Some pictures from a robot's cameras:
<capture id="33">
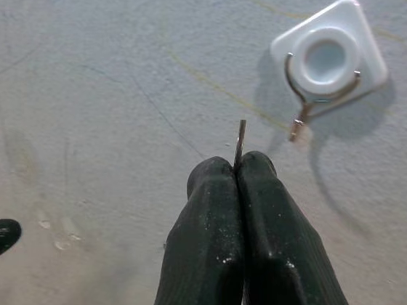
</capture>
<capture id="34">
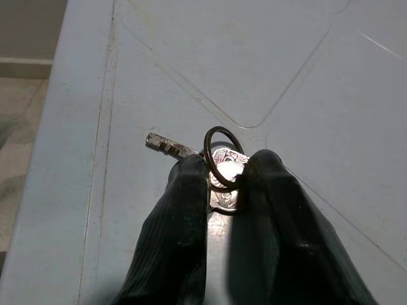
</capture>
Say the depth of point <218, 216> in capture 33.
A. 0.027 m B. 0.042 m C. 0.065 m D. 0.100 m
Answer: C. 0.065 m
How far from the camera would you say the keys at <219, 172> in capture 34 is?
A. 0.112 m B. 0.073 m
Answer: A. 0.112 m
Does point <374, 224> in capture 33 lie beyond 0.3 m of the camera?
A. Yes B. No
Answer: B. No
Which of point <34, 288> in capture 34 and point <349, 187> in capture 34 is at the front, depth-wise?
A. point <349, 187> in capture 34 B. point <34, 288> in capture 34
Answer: B. point <34, 288> in capture 34
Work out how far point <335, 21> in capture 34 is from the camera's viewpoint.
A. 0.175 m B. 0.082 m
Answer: A. 0.175 m
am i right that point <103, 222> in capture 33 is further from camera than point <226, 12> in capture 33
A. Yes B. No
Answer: A. Yes
